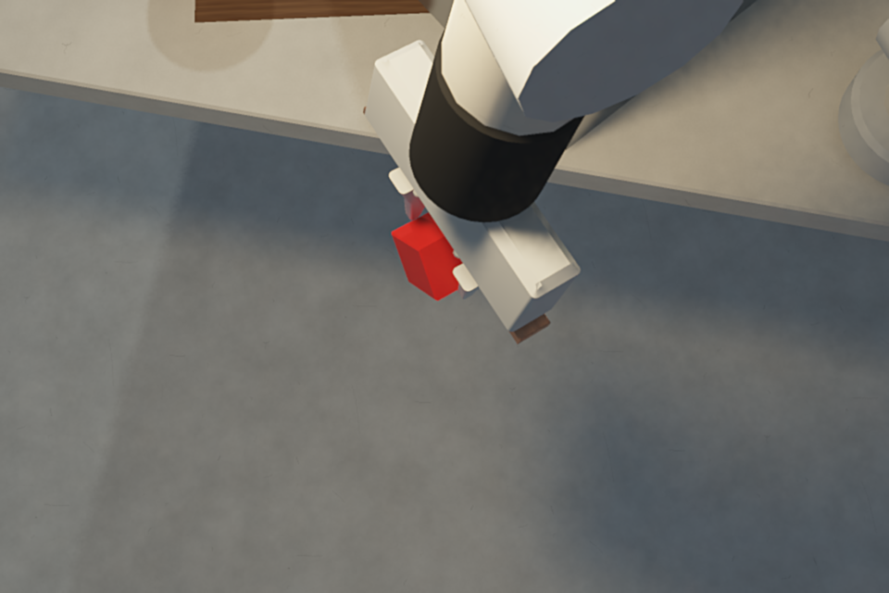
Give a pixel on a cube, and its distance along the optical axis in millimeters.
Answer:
(427, 257), 553 millimeters

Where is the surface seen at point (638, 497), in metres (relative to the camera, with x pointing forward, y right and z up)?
(1.371, 0.230, -0.238)

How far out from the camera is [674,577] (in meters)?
1.344

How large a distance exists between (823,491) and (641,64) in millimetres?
1137

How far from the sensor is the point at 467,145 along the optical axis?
0.411 metres

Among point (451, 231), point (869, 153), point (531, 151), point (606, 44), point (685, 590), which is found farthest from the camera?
point (685, 590)

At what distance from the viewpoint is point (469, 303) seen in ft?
4.727

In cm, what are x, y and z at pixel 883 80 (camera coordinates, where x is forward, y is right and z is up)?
(74.0, 28.2, 13.9)

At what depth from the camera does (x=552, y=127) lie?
396 mm

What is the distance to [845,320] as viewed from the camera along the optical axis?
1.426 meters

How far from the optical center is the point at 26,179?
4.916ft

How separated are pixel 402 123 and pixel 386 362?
0.942 meters

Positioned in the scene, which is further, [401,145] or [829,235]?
[829,235]

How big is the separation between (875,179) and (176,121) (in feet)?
3.293

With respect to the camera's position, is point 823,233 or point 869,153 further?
point 823,233

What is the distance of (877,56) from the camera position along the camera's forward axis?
2.446 feet

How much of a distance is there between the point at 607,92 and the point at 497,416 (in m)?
1.069

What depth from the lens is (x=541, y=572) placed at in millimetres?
1349
